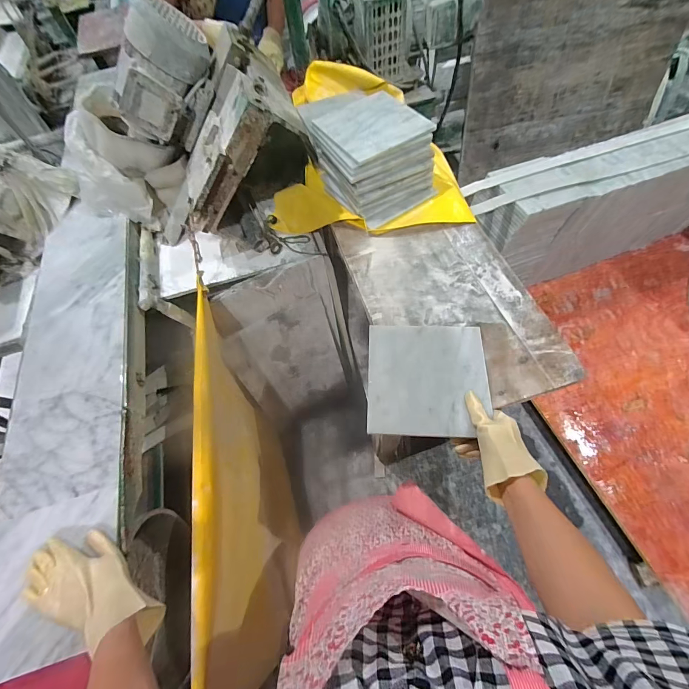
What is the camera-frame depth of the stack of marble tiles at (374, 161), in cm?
79.4
